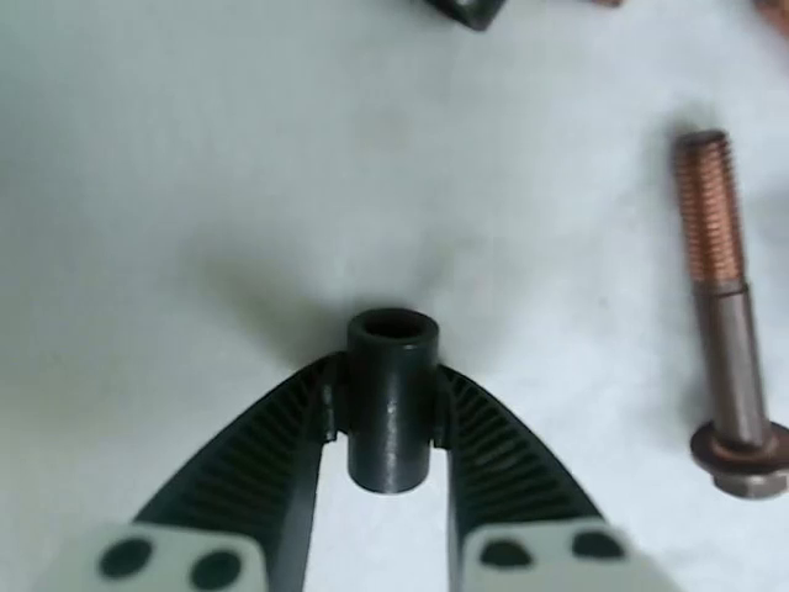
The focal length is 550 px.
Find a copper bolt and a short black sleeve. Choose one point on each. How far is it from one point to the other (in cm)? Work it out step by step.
Copper bolt: pixel (729, 320), depth ≈ 11.4 cm
Short black sleeve: pixel (393, 358), depth ≈ 11.2 cm
Offset across the image ≈ 6.9 cm
Depth offset = 11.4 − 11.2 = 0.2 cm
Total distance = √(offset across the image² + depth offset²) = √(6.9² + 0.2²) = 6.9 cm
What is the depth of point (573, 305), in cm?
12.6
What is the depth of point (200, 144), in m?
0.11
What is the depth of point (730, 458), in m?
0.13
